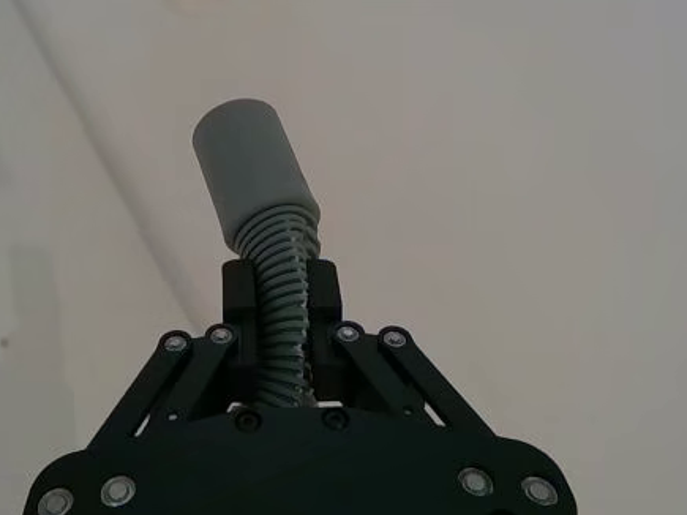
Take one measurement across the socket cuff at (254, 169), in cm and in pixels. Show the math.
Physical span ~ 2.6 cm
Edge pixels: (208, 186), (294, 156)
Span in the image = sqrt((294 - 208)**2 + (186 - 156)**2) = 91 px
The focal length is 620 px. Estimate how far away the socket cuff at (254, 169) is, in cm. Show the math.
Depth = focal length * physical span / span in the image = 620 * 2.6 / 91 = 17.7 cm
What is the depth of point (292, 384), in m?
0.151
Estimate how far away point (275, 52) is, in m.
0.485
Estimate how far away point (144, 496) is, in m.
0.100
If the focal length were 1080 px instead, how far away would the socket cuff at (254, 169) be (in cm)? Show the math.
Depth = focal length * physical span / span in the image = 1080 * 2.6 / 91 = 30.9 cm
